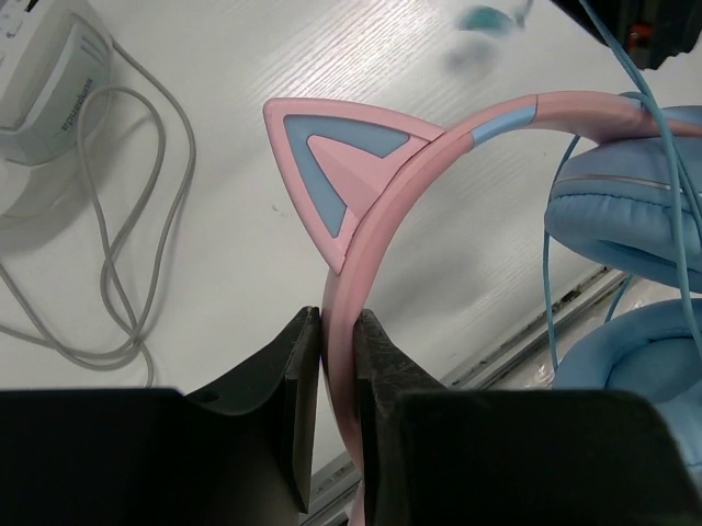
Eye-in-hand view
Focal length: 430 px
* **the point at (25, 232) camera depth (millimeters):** 326
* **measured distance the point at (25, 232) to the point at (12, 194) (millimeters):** 66
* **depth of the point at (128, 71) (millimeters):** 318
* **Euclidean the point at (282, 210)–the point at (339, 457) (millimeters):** 206
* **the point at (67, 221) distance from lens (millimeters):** 327
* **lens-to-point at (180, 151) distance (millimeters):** 325
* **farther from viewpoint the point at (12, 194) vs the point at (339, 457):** point at (339, 457)
